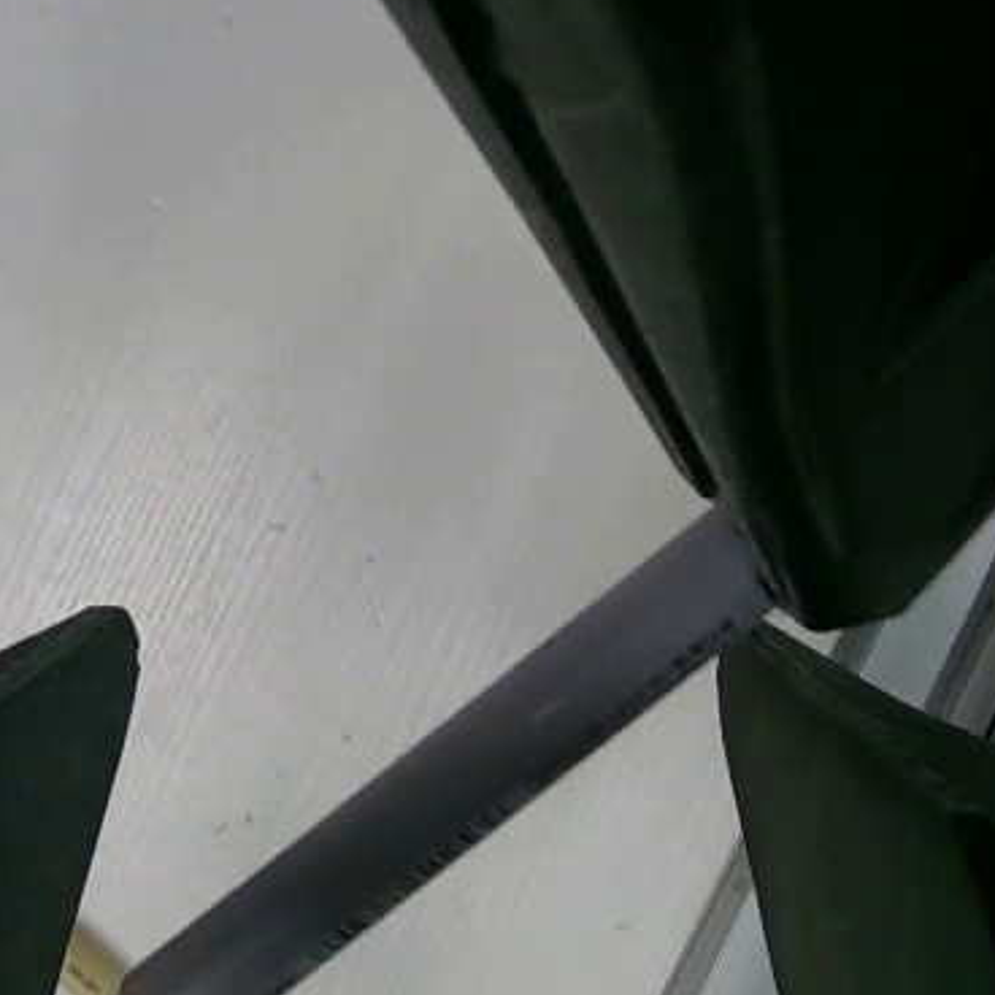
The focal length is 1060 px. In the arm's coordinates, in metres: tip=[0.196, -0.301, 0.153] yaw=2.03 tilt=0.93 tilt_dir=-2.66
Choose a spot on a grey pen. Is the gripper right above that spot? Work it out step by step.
Grey pen: pixel (623, 652)
Where the gripper would land: (460, 598)
Gap right in the picture: about 0.023 m
Gap up in the picture: about 0.002 m
Picture right, in the arm's axes = (cos(yaw), sin(yaw)) = (cos(2.03), sin(2.03)) = (-0.443, 0.896)
Picture up, in the arm's axes = (-sin(yaw), cos(yaw)) = (-0.896, -0.443)
Move = gap right * picture right + gap up * picture up = 0.023 * (-0.443, 0.896) + 0.002 * (-0.896, -0.443) = (-0.012, 0.020) m
New position = tip + move = (0.196, -0.301) + (-0.012, 0.020) = (0.184, -0.281) m
Length of the move = sqrt((-0.012)^2 + 0.020^2) = 0.023 m
Lined up (within 0.02 m)? 0.023 >= 0.02, so no
